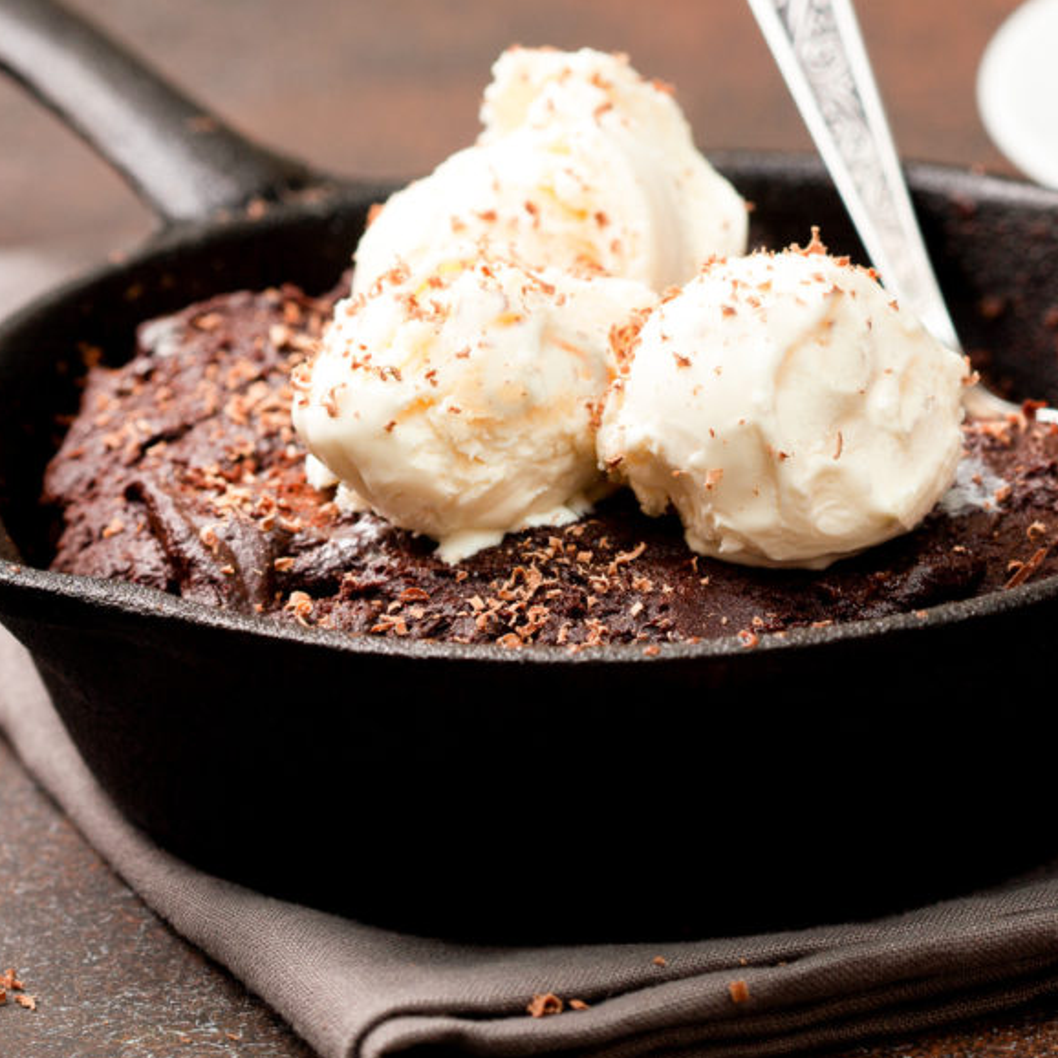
Depth to the chocolate brownie, please. Reply in plain English.
Answer: 41.5cm from the camera.
What's the depth to the vanilla ice cream scoop at (566, 183)? Reply in plain English.
Answer: About 45.0cm from the camera.
If I'm looking through this camera, how far away is the metal spoon? Reply in plain English.
Answer: Looks like 47.9cm.
